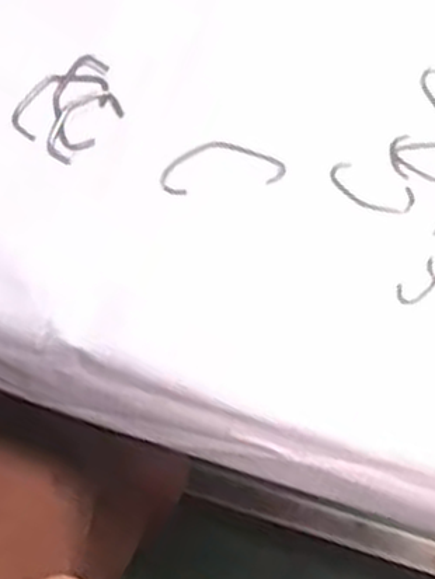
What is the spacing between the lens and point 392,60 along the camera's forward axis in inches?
15.97

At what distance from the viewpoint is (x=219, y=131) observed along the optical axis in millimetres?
395

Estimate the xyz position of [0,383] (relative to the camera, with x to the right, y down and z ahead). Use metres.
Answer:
(-0.082, 0.036, 0.402)

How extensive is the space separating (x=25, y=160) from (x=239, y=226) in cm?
8.2

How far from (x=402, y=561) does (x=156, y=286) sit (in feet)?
2.347

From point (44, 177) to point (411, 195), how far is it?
135 mm

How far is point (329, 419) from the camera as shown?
37.3 cm

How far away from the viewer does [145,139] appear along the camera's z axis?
1.296 feet

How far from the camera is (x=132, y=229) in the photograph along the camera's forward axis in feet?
1.256

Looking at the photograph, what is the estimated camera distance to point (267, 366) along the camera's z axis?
377 mm

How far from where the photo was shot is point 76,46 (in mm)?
402

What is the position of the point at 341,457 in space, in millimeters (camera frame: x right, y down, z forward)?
(44, 60, 375)

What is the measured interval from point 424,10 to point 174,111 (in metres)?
0.106

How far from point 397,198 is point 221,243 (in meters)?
0.068

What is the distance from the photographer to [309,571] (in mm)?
1067

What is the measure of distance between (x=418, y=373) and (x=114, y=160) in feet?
0.444

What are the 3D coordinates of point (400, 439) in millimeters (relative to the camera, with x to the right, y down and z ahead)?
(64, 53, 370)

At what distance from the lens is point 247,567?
106.8 cm
